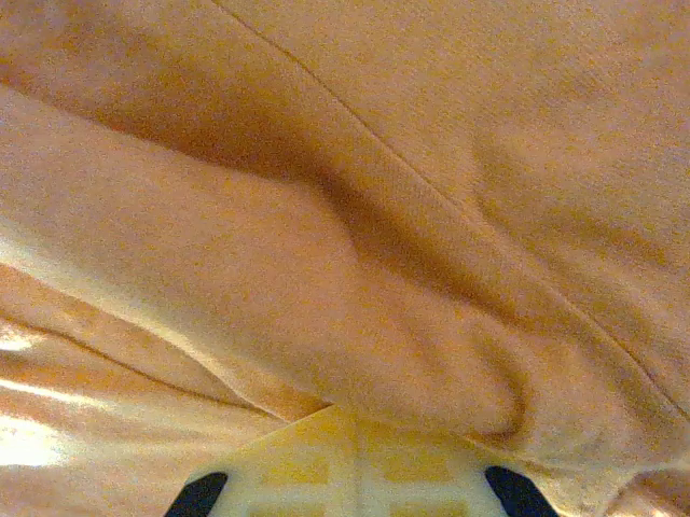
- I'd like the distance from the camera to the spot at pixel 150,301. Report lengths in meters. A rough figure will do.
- Close to 0.07 m.
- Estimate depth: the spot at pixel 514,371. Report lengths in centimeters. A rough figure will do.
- 8 cm from the camera.
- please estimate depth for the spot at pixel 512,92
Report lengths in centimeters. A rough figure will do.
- Its depth is about 7 cm.
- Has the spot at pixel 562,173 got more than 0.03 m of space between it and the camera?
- yes
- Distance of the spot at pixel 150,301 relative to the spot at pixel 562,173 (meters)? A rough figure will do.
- Estimated: 0.07 m.
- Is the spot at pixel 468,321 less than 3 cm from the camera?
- no
